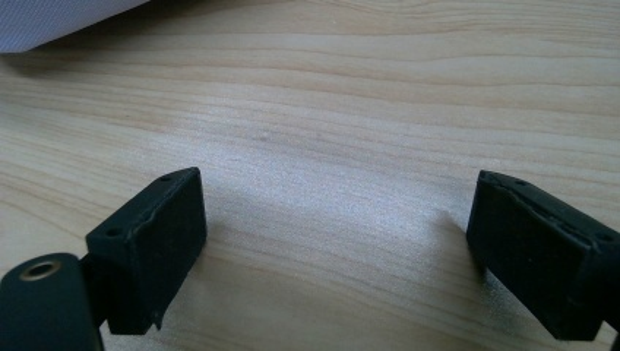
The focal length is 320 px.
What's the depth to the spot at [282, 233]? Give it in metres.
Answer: The estimated depth of the spot at [282, 233] from the camera is 0.10 metres.
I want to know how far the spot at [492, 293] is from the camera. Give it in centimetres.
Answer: The camera is separated from the spot at [492, 293] by 9 centimetres.
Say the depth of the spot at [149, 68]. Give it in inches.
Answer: The distance from the camera to the spot at [149, 68] is 5 inches.
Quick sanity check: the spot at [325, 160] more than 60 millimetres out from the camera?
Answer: yes
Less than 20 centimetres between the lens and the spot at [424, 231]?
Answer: yes
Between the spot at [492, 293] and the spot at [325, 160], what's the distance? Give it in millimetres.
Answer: Straight-line distance, the spot at [492, 293] to the spot at [325, 160]: 66 millimetres.
